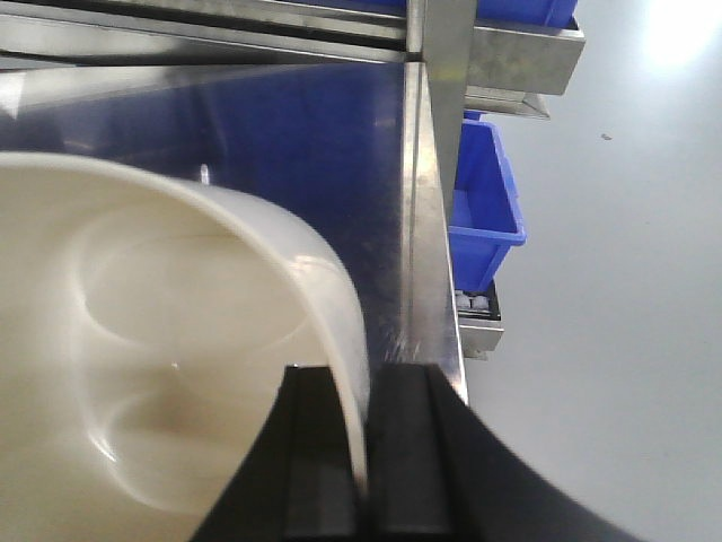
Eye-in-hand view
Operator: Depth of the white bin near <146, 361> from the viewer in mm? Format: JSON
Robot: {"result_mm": 174}
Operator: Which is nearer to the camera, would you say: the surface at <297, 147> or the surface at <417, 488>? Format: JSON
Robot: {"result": "surface at <417, 488>"}
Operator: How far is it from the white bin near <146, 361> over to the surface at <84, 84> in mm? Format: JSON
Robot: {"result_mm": 458}
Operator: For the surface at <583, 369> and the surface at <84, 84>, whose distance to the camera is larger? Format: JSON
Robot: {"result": "surface at <583, 369>"}
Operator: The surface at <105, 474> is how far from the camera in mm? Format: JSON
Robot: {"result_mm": 165}
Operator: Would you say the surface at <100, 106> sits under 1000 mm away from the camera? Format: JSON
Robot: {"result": true}
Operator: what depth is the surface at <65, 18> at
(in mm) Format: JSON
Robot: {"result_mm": 542}
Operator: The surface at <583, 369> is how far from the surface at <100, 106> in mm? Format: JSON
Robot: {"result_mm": 1078}
